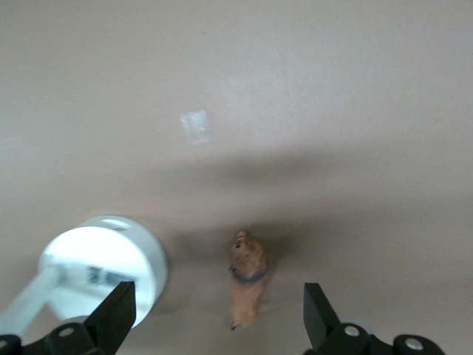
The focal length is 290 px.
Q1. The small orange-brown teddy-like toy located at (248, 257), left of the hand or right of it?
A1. right

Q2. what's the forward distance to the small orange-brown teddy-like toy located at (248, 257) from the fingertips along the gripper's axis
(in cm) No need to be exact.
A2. 6 cm

